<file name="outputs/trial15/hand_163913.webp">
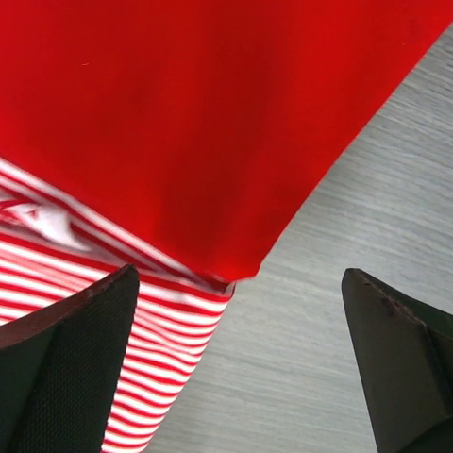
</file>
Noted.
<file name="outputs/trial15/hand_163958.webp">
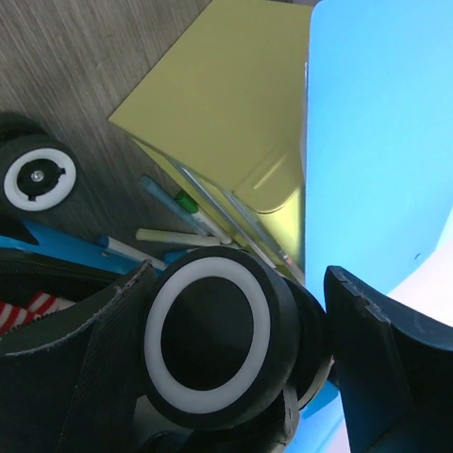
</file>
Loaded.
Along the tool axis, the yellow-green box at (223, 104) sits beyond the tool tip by 14.6cm.
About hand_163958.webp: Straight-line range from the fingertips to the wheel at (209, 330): 4.5cm.
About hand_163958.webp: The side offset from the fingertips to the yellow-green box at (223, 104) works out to 1.5cm left.
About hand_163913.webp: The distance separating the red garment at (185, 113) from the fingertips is 6.8cm.
